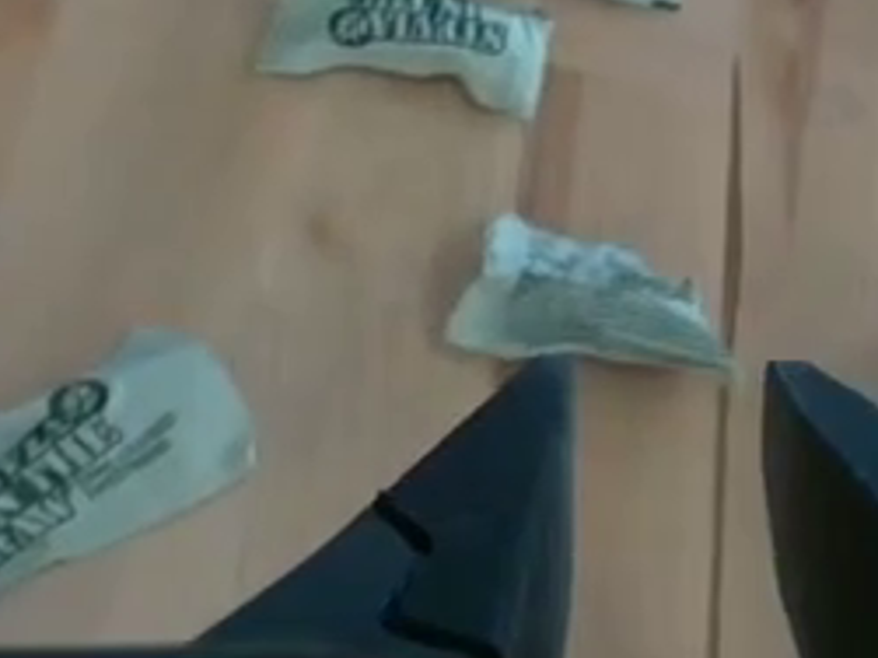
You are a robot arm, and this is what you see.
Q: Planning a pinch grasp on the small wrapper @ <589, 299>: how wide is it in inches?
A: 0.8 inches.
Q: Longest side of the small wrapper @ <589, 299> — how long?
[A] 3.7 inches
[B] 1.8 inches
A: B
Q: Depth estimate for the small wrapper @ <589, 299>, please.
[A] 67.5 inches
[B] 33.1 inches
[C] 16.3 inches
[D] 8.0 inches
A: D
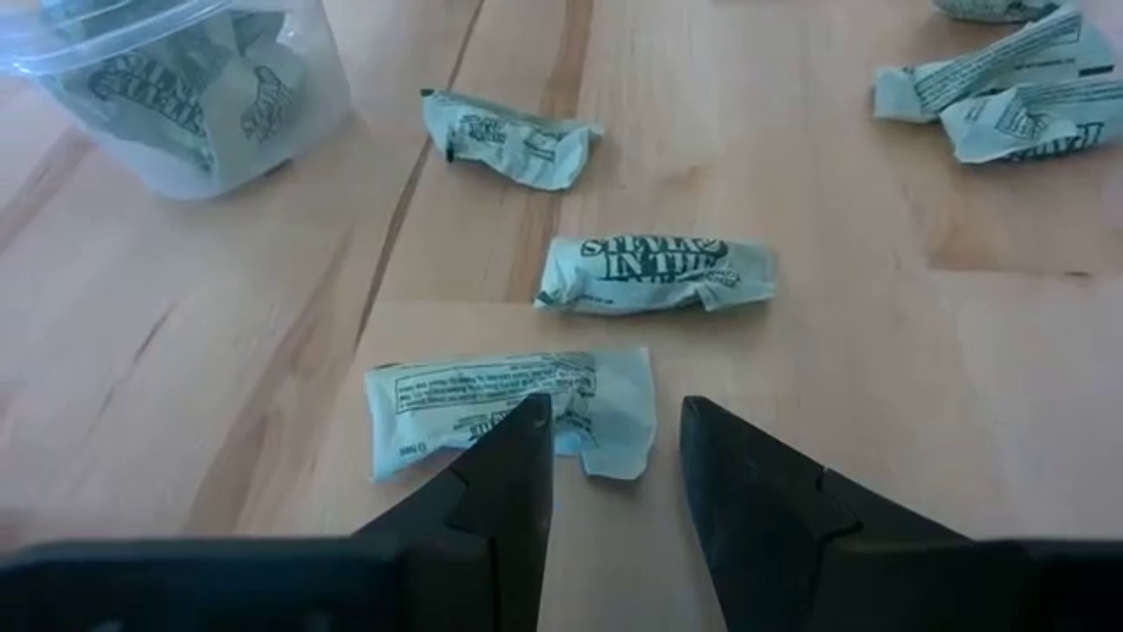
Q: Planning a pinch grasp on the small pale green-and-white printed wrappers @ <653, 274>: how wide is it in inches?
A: 0.7 inches.
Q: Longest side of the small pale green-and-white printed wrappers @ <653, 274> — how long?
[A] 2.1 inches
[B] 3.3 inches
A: A
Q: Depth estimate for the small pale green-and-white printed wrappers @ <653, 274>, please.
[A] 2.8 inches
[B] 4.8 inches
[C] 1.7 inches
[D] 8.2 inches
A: B
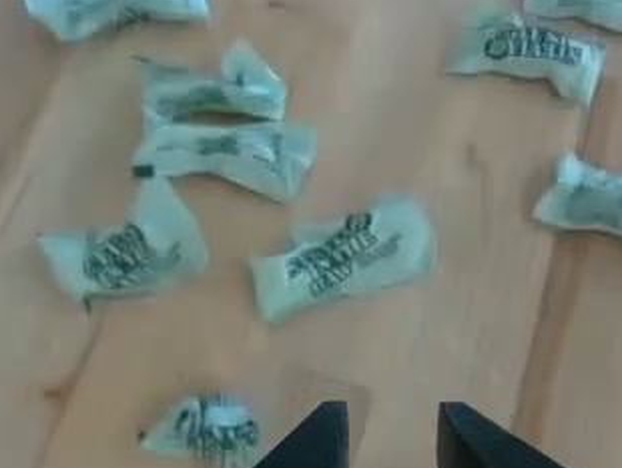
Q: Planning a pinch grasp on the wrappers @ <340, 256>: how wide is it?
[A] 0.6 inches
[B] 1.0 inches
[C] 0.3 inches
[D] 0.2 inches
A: B
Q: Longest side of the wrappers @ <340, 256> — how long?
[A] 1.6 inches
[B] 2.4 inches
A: B
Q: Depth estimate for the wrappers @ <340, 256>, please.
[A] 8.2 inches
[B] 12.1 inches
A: A
